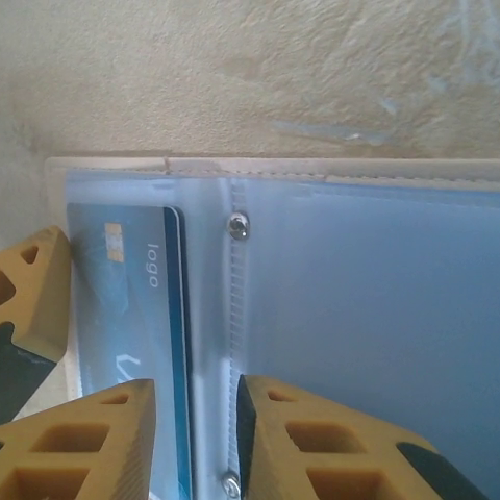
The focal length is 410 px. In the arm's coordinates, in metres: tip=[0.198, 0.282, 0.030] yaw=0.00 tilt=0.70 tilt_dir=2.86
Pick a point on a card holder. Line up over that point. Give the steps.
Card holder: at (380, 299)
Spot straight below the gripper: (243, 362)
Error right in the picture ≈ 0.031 m
Error up in the picture ≈ 0.027 m
Picture right, in the arm's axes = (cos(yaw), sin(yaw)) = (cos(0.00), sin(0.00)) = (1.000, 0.000)
Picture up, in the arm's axes = (-sin(yaw), cos(yaw)) = (0.000, 1.000)
Move = error right * picture right + error up * picture up = 0.031 * (1.000, 0.000) + 0.027 * (0.000, 1.000) = (0.031, 0.027) m
New position = tip + move = (0.198, 0.282) + (0.031, 0.027) = (0.229, 0.309) m
Distance to move = sqrt(0.031^2 + 0.027^2) = 0.041 m
Lined up already (within 0.02 m)? 0.041 >= 0.02, so no
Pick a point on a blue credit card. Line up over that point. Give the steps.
Blue credit card: at (126, 247)
Spot straight below the gripper: (243, 362)
Error right in the picture ≈ -0.040 m
Error up in the picture ≈ 0.025 m
Picture right, in the arm's axes = (cos(yaw), sin(yaw)) = (cos(0.00), sin(0.00)) = (1.000, 0.000)
Picture up, in the arm's axes = (-sin(yaw), cos(yaw)) = (0.000, 1.000)
Move = error right * picture right + error up * picture up = -0.040 * (1.000, 0.000) + 0.025 * (0.000, 1.000) = (-0.040, 0.025) m
New position = tip + move = (0.198, 0.282) + (-0.040, 0.025) = (0.158, 0.307) m
Distance to move = sqrt((-0.040)^2 + 0.025^2) = 0.047 m
Lined up already (within 0.02 m)? 0.047 >= 0.02, so no
